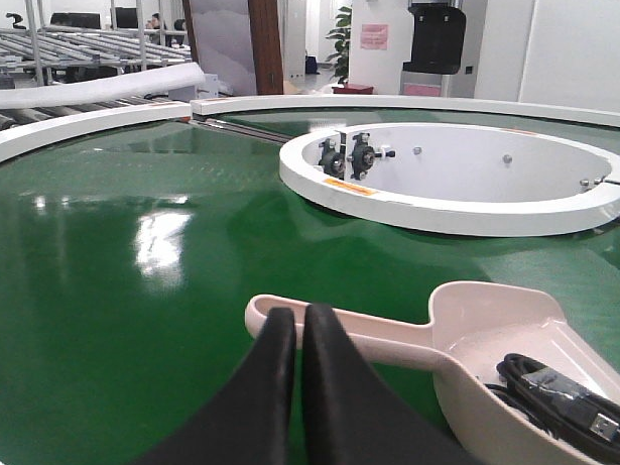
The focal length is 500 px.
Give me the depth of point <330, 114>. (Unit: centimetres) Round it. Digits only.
151
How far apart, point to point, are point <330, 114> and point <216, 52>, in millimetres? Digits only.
830
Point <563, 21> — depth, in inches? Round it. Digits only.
124
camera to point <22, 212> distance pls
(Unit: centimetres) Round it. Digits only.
66
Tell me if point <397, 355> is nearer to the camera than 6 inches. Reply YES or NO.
NO
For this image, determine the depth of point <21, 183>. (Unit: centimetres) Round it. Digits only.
78
